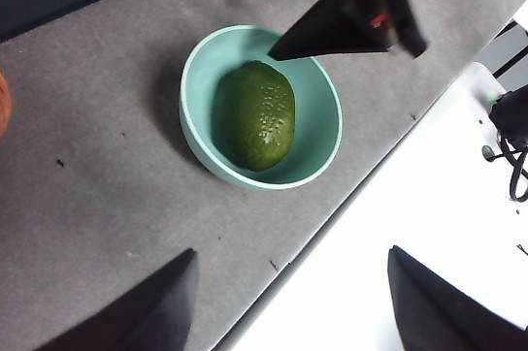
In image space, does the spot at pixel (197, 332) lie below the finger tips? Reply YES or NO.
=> YES.
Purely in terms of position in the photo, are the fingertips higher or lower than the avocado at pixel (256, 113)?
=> The fingertips are lower in the photo.
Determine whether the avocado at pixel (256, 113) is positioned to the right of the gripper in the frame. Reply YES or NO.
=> NO
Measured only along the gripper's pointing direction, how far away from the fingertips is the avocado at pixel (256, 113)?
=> In the gripper's forward direction, the gap from the tips to the avocado at pixel (256, 113) measures 189mm.
